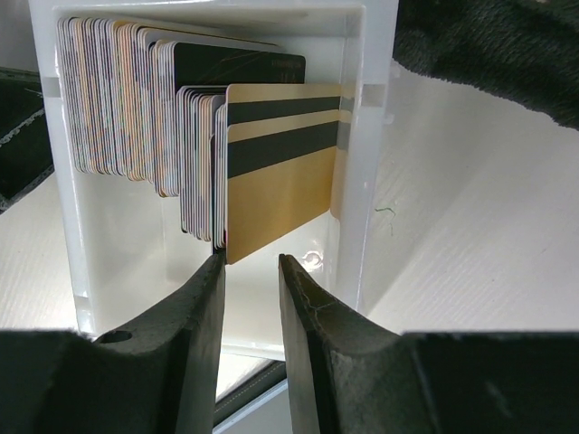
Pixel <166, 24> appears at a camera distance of 145 mm.
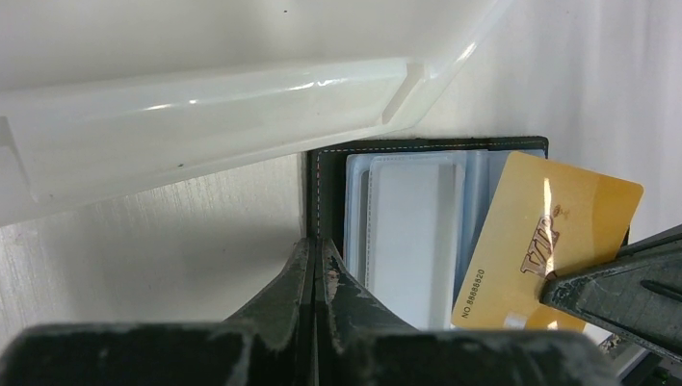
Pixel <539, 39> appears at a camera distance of 226 mm.
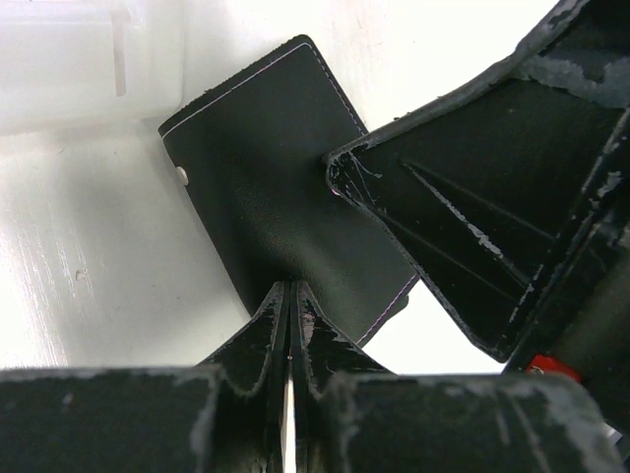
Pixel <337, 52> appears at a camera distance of 182 mm.
